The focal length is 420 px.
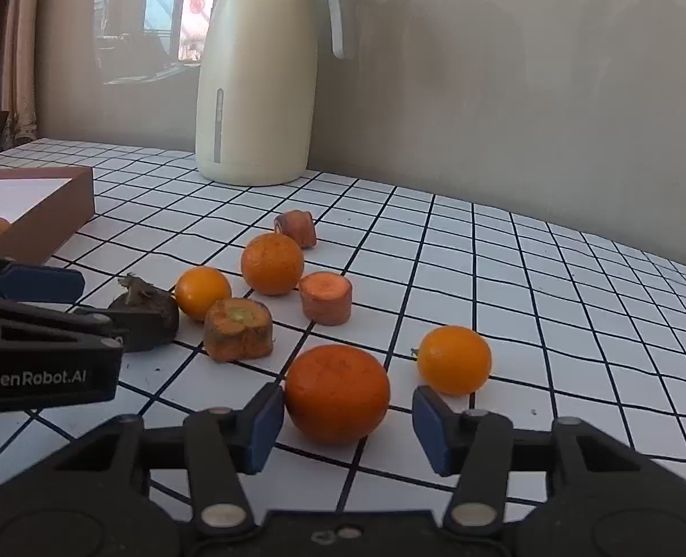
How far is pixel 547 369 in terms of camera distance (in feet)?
0.751

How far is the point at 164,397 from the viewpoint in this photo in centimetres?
17.9

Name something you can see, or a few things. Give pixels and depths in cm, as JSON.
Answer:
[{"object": "smaller orange", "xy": [455, 360], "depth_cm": 19.1}, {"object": "large orange", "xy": [337, 393], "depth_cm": 13.7}]

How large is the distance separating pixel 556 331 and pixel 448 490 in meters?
0.163

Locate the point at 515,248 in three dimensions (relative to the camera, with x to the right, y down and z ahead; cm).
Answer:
(16.7, -3.0, 38.7)

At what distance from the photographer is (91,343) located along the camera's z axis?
4.59 inches

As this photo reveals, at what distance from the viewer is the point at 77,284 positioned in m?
0.185

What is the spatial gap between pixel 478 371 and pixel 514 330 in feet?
0.287

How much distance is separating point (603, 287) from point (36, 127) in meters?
0.965

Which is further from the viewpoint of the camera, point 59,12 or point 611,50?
point 59,12

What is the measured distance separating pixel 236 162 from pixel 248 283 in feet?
0.706

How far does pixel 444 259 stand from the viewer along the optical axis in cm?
34.2

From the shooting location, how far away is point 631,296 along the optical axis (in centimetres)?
33.2

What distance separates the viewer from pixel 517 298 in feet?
0.989

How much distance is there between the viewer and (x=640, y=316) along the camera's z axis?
0.301 metres

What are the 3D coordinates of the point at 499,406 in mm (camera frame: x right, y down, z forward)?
(80, 65, 199)

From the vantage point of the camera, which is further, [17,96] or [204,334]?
[17,96]

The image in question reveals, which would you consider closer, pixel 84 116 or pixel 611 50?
pixel 611 50
